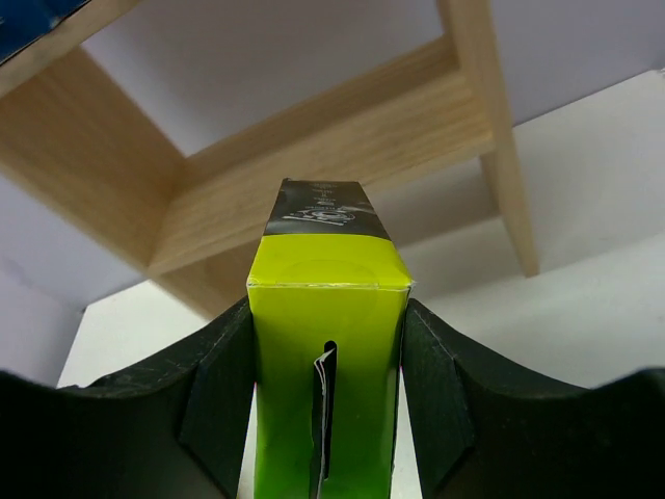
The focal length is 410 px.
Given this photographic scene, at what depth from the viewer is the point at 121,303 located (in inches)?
32.66

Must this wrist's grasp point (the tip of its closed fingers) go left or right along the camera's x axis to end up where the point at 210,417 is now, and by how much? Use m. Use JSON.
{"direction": "left", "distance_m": 0.024}

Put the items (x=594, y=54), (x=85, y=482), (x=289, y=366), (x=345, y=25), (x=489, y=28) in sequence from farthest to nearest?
(x=594, y=54)
(x=345, y=25)
(x=489, y=28)
(x=289, y=366)
(x=85, y=482)

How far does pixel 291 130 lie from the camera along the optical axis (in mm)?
479

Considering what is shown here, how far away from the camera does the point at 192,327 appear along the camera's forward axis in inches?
26.89

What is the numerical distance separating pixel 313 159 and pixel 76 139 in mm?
239

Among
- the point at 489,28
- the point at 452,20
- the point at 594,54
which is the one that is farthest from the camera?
the point at 594,54

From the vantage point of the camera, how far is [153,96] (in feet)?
1.799

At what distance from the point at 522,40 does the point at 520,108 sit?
10.2cm

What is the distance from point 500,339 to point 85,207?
448mm

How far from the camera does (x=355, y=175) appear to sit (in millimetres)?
375

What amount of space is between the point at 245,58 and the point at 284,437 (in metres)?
0.499

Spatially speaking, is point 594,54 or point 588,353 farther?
point 594,54

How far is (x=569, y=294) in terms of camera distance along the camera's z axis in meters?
0.436

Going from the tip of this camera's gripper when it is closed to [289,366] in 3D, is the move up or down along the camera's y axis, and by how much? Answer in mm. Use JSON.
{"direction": "down", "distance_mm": 19}

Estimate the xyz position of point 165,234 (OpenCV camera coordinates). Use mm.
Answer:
(-189, -16, 470)

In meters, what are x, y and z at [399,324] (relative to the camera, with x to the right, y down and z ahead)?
(0.022, 0.024, 0.128)

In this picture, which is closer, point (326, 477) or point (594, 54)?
point (326, 477)

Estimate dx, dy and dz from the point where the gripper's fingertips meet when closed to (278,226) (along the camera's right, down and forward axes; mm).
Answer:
(-18, -28, 18)

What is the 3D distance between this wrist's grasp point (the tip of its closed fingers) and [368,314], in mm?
28

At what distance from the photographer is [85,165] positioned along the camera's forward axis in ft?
1.342

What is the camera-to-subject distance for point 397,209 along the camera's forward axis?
0.630 m

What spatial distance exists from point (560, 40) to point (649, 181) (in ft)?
0.706

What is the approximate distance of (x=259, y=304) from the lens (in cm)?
12.4

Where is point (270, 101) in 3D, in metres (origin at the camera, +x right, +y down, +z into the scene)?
(-0.082, -0.202, 0.563)

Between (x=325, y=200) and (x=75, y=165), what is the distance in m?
0.321

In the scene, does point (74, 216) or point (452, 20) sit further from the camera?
point (74, 216)
